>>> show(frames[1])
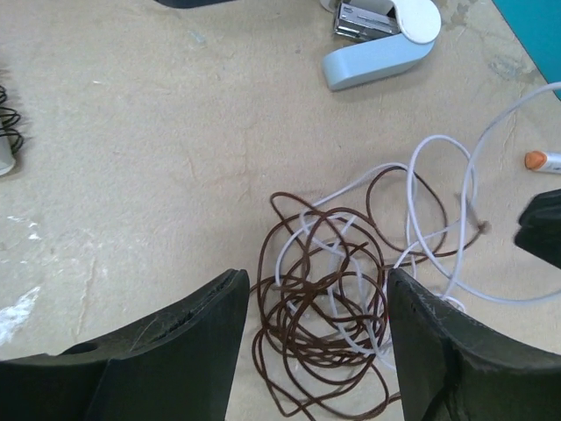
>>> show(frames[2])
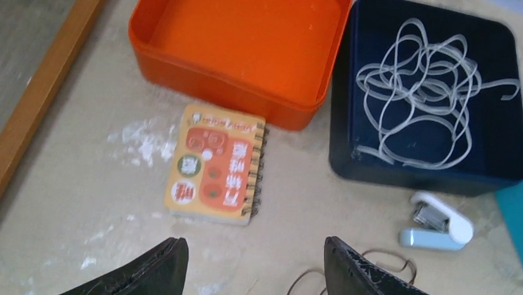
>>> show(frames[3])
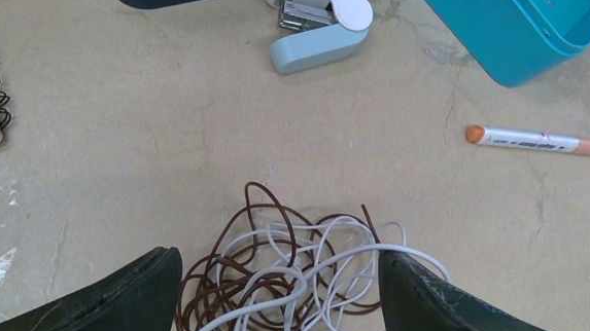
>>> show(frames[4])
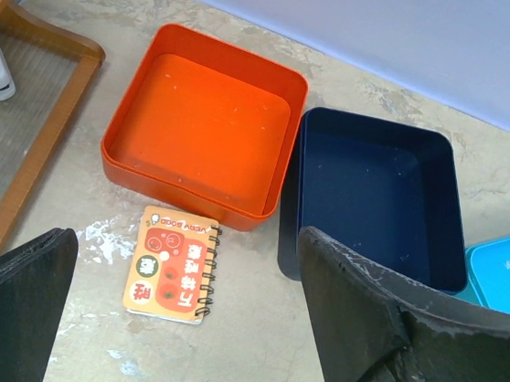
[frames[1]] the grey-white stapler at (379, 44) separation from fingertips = 5.0 inches.
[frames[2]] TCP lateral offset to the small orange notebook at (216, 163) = Left: 1.8 inches.
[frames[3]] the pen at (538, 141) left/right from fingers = Right: 7.0 inches.
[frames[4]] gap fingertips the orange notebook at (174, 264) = 10.2 inches.
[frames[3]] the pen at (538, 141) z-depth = 12.5 inches.
